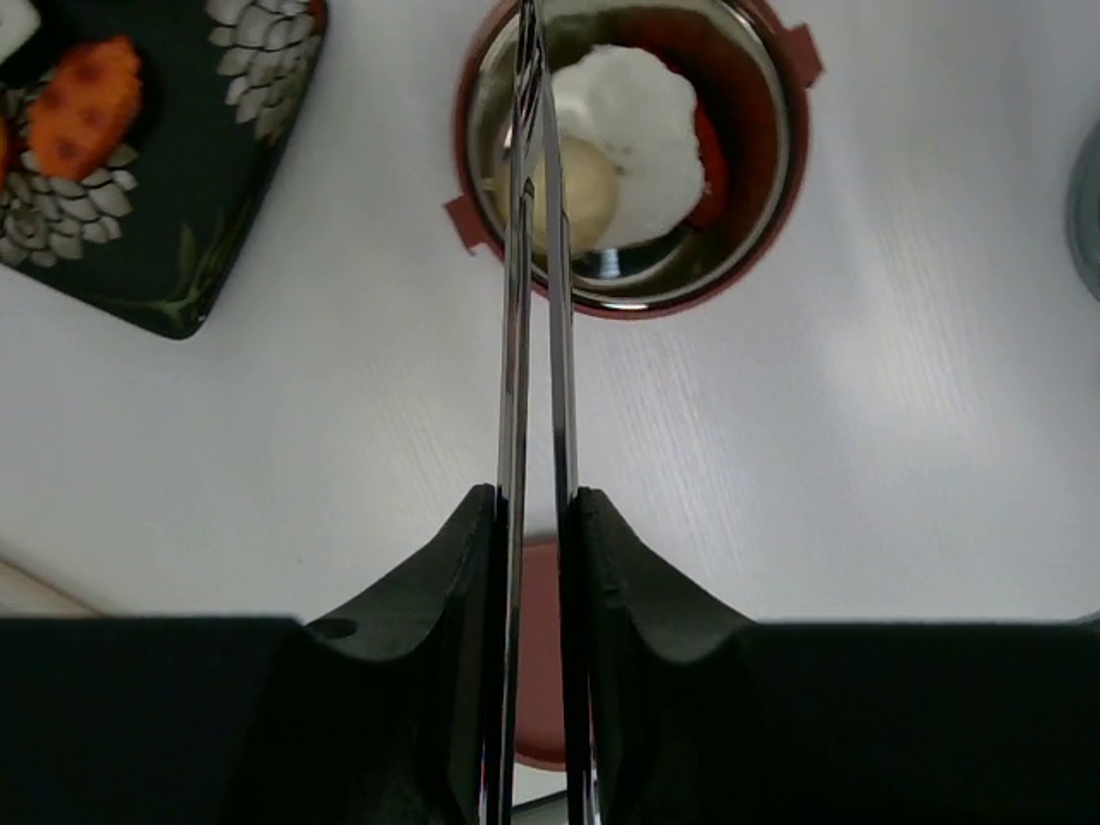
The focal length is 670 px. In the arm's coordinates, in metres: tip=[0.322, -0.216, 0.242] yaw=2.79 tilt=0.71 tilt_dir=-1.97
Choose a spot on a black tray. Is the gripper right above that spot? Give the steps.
Black tray: at (143, 239)
Where the gripper would land: (530, 391)
Gap right in the picture ~ -0.204 m
Gap up in the picture ~ 0.078 m
Picture right, in the arm's axes = (cos(yaw), sin(yaw)) = (cos(2.79), sin(2.79)) = (-0.939, 0.344)
Picture up, in the arm's axes = (-sin(yaw), cos(yaw)) = (-0.344, -0.939)
Move = gap right * picture right + gap up * picture up = -0.204 * (-0.939, 0.344) + 0.078 * (-0.344, -0.939) = (0.165, -0.143) m
Target = tip + move = (0.322, -0.216) + (0.165, -0.143) = (0.487, -0.359) m
Length of the move = sqrt(0.165**2 + (-0.143)**2) = 0.218 m
Lined up (within 0.02 m)? 0.218 >= 0.02, so no
